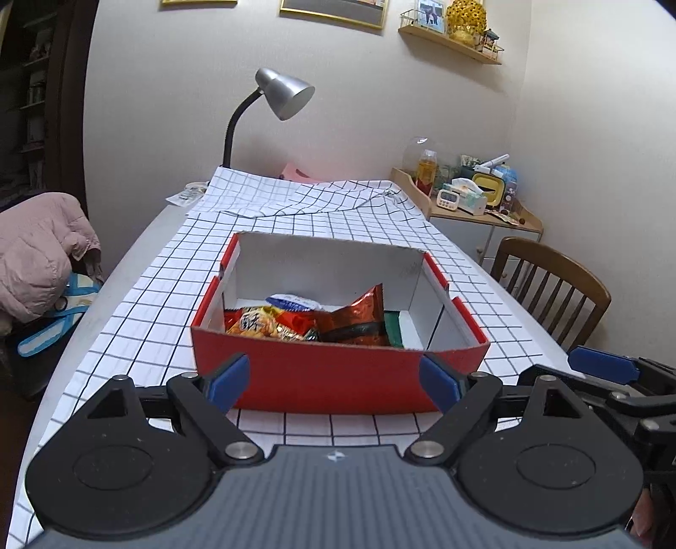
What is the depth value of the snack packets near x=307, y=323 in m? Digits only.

0.347

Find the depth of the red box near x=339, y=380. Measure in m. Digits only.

0.272

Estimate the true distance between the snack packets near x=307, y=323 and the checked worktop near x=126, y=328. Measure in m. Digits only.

0.251

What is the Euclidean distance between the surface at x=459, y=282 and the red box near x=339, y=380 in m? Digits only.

0.434

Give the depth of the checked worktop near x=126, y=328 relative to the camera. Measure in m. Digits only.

0.355

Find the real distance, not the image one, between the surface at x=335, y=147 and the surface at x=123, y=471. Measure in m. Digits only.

1.193

